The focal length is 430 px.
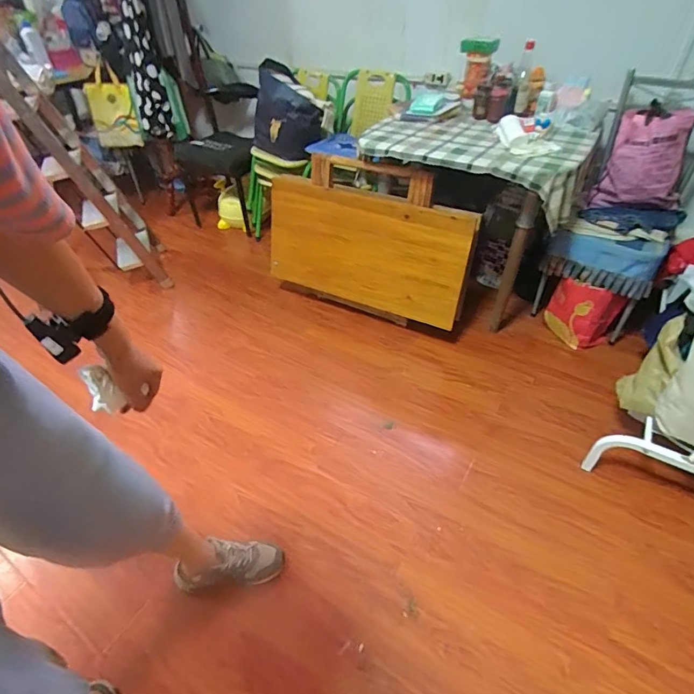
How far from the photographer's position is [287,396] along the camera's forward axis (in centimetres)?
153.2

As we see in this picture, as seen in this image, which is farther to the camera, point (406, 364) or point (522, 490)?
point (406, 364)

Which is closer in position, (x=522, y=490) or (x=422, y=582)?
(x=422, y=582)

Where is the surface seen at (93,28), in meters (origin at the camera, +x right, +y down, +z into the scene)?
(-1.244, -1.567, 2.120)

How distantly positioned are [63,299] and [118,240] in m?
1.62

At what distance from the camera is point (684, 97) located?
1282 mm

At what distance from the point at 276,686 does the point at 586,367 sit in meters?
1.33

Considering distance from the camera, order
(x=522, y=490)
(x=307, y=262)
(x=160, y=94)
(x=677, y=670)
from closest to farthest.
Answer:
(x=677, y=670), (x=522, y=490), (x=307, y=262), (x=160, y=94)

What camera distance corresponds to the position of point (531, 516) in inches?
46.38

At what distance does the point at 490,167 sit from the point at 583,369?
0.78 meters

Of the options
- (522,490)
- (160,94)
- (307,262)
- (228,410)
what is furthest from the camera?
(160,94)

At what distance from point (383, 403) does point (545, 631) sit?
756 mm

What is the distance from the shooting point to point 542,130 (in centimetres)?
132.6

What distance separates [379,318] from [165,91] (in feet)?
4.85

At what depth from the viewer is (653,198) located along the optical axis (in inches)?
53.24

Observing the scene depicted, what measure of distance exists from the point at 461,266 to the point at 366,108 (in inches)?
33.51

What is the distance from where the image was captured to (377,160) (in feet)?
4.85

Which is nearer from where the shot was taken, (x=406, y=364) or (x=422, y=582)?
(x=422, y=582)

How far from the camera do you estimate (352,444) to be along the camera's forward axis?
1.37 metres

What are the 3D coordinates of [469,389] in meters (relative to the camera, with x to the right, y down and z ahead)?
(0.429, 0.148, 1.513)

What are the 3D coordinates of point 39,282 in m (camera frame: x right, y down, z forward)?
(-0.351, -0.073, 0.493)

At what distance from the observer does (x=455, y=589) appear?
105.8cm

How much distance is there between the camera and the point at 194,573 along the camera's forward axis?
1044 millimetres
